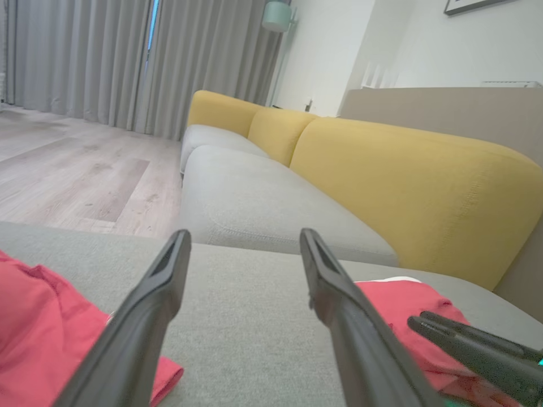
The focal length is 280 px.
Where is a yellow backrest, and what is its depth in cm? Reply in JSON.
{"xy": [445, 191], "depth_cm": 70.9}
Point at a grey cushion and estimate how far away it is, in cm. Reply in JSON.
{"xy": [249, 202], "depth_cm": 73.1}
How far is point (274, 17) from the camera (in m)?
2.72
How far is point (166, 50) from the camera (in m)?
3.11
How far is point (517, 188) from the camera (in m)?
0.66
